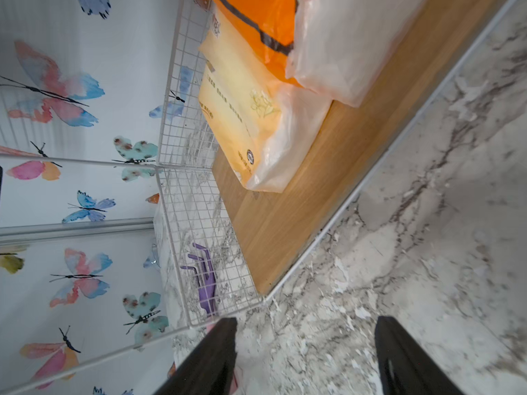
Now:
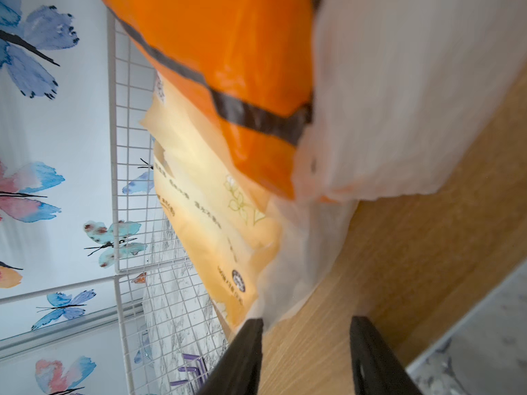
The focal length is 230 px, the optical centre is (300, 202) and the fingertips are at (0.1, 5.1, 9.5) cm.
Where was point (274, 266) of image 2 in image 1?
[271, 142]
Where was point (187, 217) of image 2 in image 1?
[221, 118]
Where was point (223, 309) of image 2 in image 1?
[239, 175]
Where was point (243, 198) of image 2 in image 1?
[260, 101]
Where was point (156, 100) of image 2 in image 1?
[210, 35]
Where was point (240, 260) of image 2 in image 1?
[253, 141]
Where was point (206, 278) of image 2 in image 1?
[230, 159]
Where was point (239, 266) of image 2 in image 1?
[252, 146]
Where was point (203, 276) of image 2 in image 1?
[227, 159]
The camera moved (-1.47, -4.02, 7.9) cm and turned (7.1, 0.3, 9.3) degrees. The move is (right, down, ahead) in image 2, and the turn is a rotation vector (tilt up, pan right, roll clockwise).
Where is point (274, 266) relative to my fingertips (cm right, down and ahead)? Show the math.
In image 1: (271, 142)
Lens distortion: small, but non-square pixels can throw off triangulation
Estimated depth ≈ 8.8 cm
Right of the camera = (x − centre x) × depth / focal length = (274 − 300) × 8.8 / 230 = -1.0 cm
Down from the camera = (y − centre y) × depth / focal length = (266 − 202) × 8.8 / 230 = 2.4 cm
Offset = (right, down, depth) − fingertips = (-1.0, 2.4, 8.8) − (0.1, 5.1, 9.5) = (-1.1, -2.7, -0.7) cm
Between the fingers? no
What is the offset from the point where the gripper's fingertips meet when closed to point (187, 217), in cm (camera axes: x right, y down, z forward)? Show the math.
In image 1: (221, 118)
Lens distortion: small, but non-square pixels can throw off triangulation
Estimated depth ≈ 12.8 cm
Right of the camera = (x − centre x) × depth / focal length = (187 − 300) × 12.8 / 230 = -6.3 cm
Down from the camera = (y − centre y) × depth / focal length = (217 − 202) × 12.8 / 230 = 0.8 cm
Offset = (right, down, depth) − fingertips = (-6.3, 0.8, 12.8) − (0.1, 5.1, 9.5) = (-6.4, -4.3, 3.3) cm
Between the fingers? no
